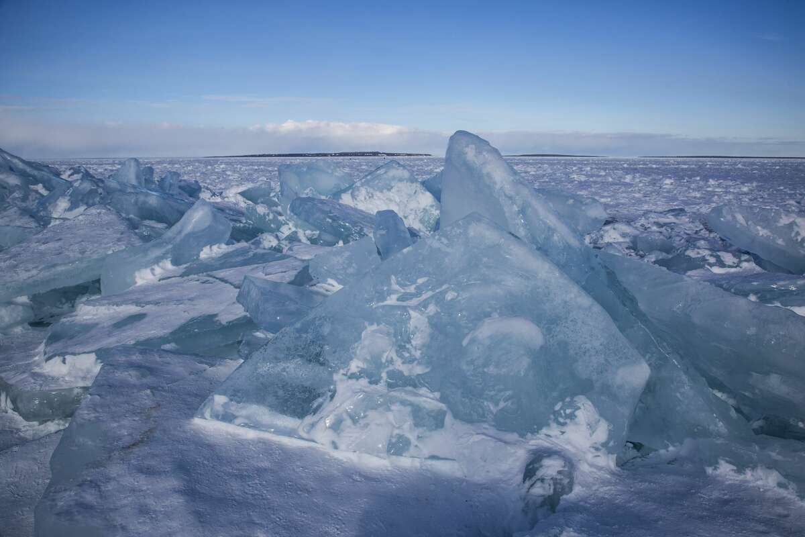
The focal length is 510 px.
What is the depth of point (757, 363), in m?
1.756
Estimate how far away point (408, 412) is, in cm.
163.6
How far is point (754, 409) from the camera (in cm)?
174.9
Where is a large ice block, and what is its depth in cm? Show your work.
Location: (441, 354)
Opposite edges: (209, 399), (618, 334)
Size in pixels = √((618 − 209)² + (399 − 334)²) = 414 px
Actual size ≈ 140.0 cm
Distance from the camera = focal length × actual size ÷ size in pixels = 510 × 140.0 ÷ 414 = 172.5 cm
